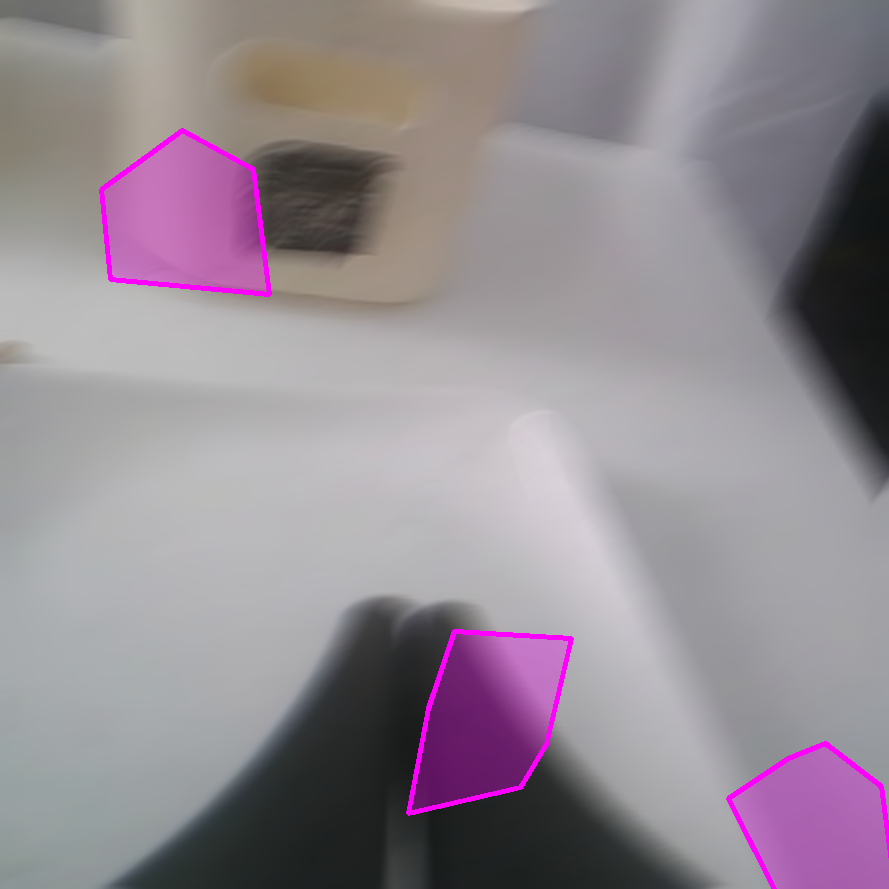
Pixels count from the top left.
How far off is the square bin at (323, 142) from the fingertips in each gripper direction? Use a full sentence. The fingertips will meet the square bin at (323, 142) after a gripper-frame move of 3.3 centimeters left, 2.8 centimeters up and 33.1 centimeters forward.
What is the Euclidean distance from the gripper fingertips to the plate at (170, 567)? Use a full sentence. From the end effector fingertips to the plate at (170, 567) it is 23.4 centimeters.
